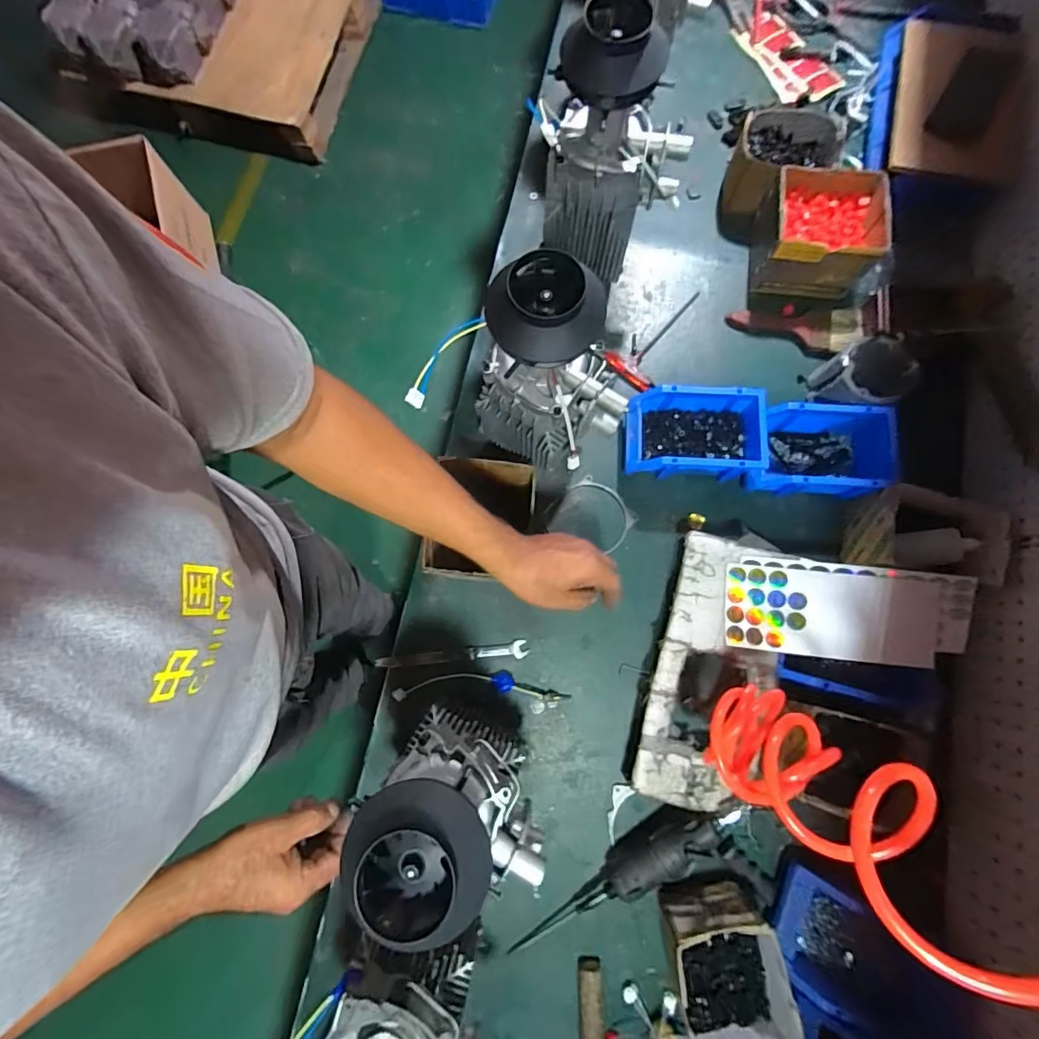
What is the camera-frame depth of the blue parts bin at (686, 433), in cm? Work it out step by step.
Opposite edges: (621, 430), (768, 435)
Physical size parallel to the image plane ≈ 20.8 cm
Size in the image = √((768 - 621)² + (435 - 430)²) = 147 px
Focal length ≈ 480 px
Distance = focal length · physical size / size in the image = 480 · 20.8 / 147 = 67.9 cm
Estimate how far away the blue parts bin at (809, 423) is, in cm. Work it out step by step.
Opposite edges: (746, 473), (895, 482)
Physical size parallel to the image plane ≈ 20.8 cm
Size in the image = √((895 - 746)² + (482 - 473)²) = 149 px
Distance = focal length · physical size / size in the image = 480 · 20.8 / 149 = 67.0 cm
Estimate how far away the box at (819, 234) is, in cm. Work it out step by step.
Opposite edges: (750, 245), (892, 245)
Physical size parallel to the image plane ≈ 21.4 cm
Size in the image = 892 - 750 = 142 px
Distance = focal length · physical size / size in the image = 480 · 21.4 / 142 = 72.3 cm
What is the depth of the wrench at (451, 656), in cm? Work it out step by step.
Opposite edges: (376, 660), (528, 648)
Physical size parallel to the image plane ≈ 21.0 cm
Size in the image = √((528 - 376)² + (660 - 648)²) = 152 px
Distance = focal length · physical size / size in the image = 480 · 21.0 / 152 = 66.3 cm
